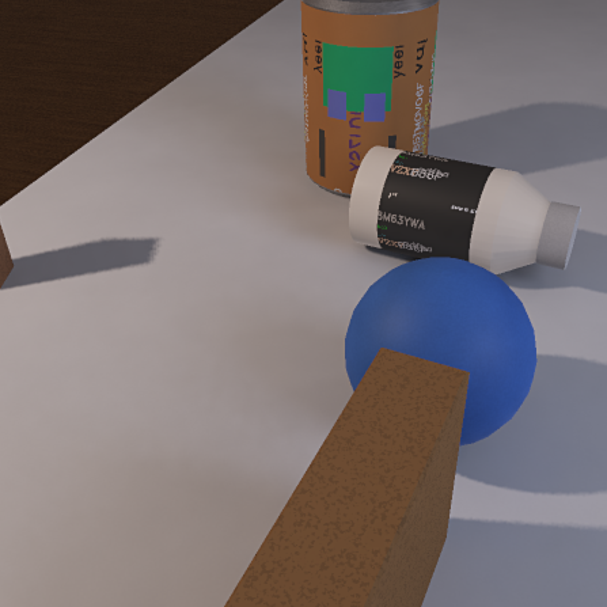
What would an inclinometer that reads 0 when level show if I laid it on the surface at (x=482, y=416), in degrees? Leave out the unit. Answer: 90
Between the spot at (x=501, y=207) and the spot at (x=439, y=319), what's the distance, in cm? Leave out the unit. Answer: 11.3
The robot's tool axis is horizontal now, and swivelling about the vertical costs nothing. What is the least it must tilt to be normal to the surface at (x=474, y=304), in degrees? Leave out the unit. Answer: 66
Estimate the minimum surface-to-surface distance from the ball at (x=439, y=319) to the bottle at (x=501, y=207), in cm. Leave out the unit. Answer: 5.3
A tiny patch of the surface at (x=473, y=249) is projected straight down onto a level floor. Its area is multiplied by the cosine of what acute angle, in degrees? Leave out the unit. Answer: 85
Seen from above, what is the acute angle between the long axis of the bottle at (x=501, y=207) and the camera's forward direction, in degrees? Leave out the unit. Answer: 61
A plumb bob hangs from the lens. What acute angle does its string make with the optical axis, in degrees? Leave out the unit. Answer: 53
